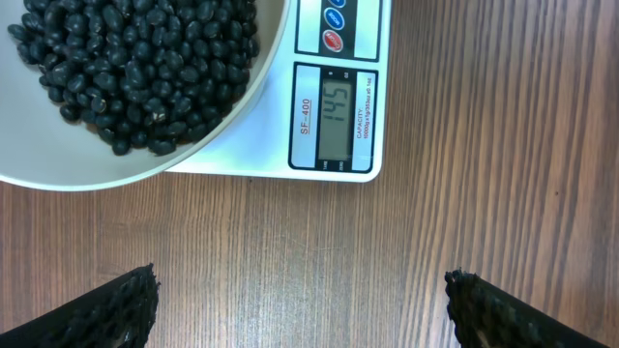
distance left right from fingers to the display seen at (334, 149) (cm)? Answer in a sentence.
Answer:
The horizontal offset in the image from the tool tip to the display seen at (334, 149) is 1.6 centimeters to the right.
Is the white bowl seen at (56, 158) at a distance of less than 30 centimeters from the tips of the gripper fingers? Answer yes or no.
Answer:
Yes
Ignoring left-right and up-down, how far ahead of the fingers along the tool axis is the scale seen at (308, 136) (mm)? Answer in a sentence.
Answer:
Only counting the approach direction, the scale seen at (308, 136) is forward of the fingertip plane by 119 millimeters.
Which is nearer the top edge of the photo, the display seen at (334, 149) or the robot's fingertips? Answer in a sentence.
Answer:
The display seen at (334, 149) is closer to the top edge than the robot's fingertips.
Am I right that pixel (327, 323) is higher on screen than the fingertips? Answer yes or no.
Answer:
No.
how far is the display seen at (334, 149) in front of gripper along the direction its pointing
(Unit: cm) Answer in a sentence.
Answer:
The approach depth from the fingertips to the display seen at (334, 149) is about 11.8 centimeters.
